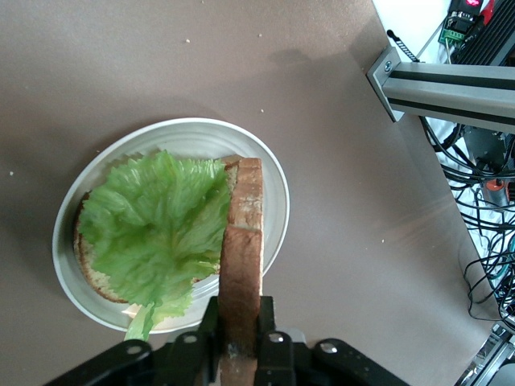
Prompt: In which direction and by how much should the end effector translate sideways to align with the plate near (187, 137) (millimeters)? A rough figure will do.
Response: left by 47 millimetres

Prompt: In the direction the fingers point, how far is the plate ahead of the jaws (millimeters)? A rough figure will do.
Response: roughly 87 millimetres

Prompt: how much to nudge the hand left or right for the crinkly green lettuce leaf
Use millimeters. A rough figure will do.
Response: left by 65 millimetres

